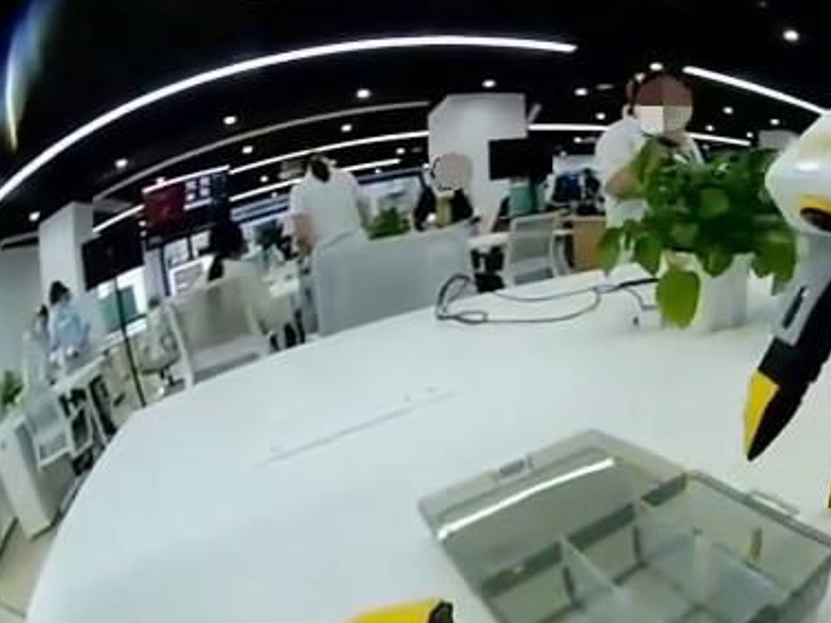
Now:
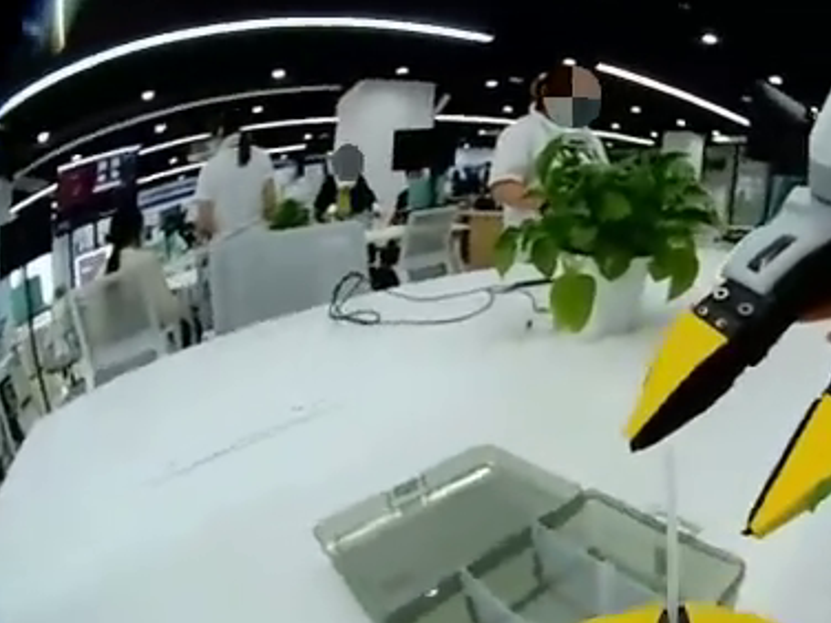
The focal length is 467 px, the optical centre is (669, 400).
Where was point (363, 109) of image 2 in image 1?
[454, 122]
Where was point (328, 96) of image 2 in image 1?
[417, 111]
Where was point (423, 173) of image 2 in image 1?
[521, 181]
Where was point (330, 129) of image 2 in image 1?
[422, 143]
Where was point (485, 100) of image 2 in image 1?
[576, 108]
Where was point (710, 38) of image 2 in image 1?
[792, 35]
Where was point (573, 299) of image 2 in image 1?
[679, 295]
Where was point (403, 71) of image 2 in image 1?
[490, 84]
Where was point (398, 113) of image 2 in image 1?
[491, 125]
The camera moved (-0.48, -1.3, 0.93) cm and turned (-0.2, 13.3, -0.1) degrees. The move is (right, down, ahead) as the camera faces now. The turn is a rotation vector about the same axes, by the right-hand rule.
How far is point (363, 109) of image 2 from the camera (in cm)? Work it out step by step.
Same point in image 1: (454, 122)
Lens distortion: too large to triangulate
Estimated depth: about 367.5 cm
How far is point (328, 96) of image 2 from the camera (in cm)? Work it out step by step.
Same point in image 1: (417, 111)
Lens distortion: too large to triangulate
Estimated depth: about 351.0 cm
